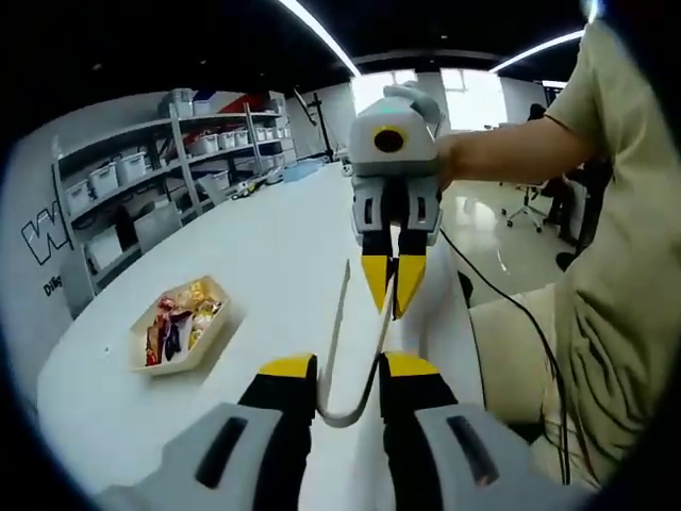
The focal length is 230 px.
The camera is separated from the table at (277, 245) by 47 cm.
Between the point at (163, 282) and the point at (217, 141), the one that comes first in depth is the point at (163, 282).
Of the point at (434, 218) and the point at (285, 133), the one with the larger depth is the point at (285, 133).
The depth gap between the point at (393, 308) and the farther point at (175, 216) is 137 cm.
